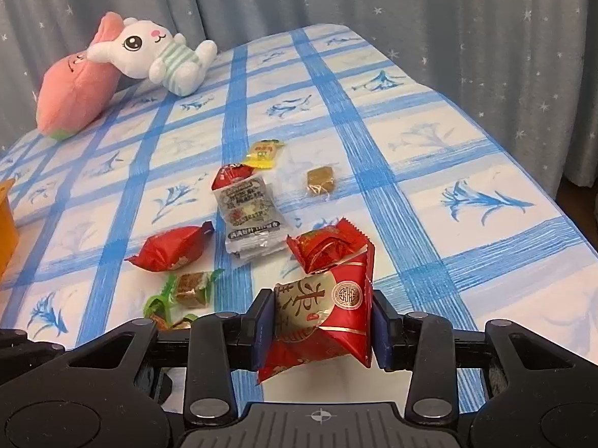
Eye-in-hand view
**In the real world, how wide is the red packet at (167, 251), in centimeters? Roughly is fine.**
I'd say 3 cm.

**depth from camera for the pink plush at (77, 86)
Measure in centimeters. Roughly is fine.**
It's 51 cm away.

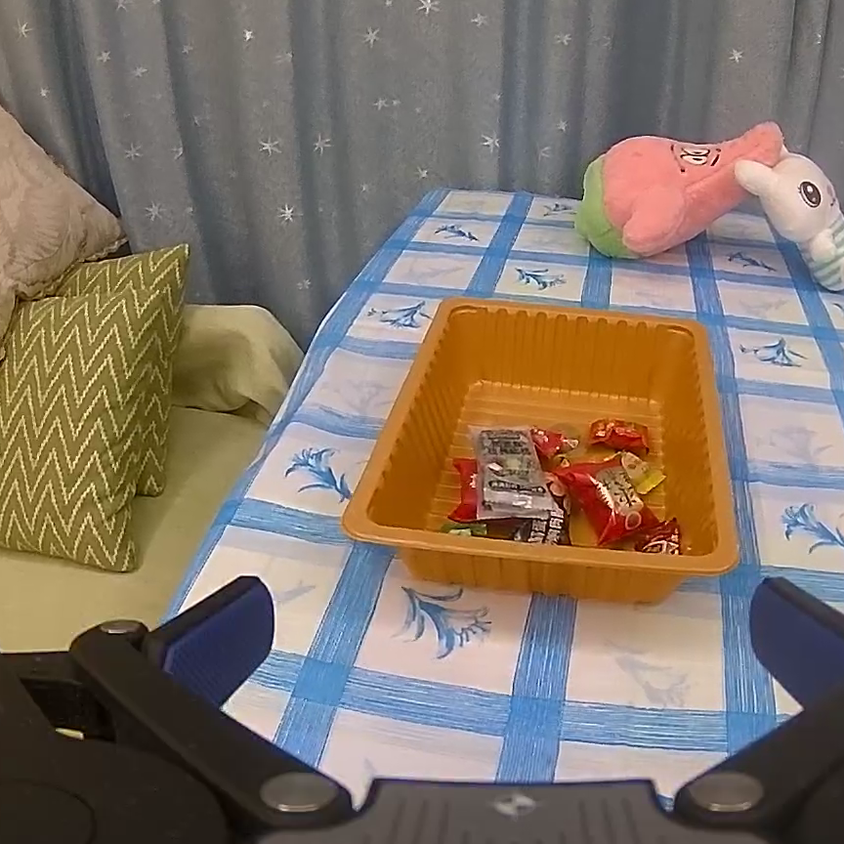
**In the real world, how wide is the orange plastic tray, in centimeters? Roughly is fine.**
I'd say 22 cm.

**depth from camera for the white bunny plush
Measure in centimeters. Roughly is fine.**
It's 71 cm away.

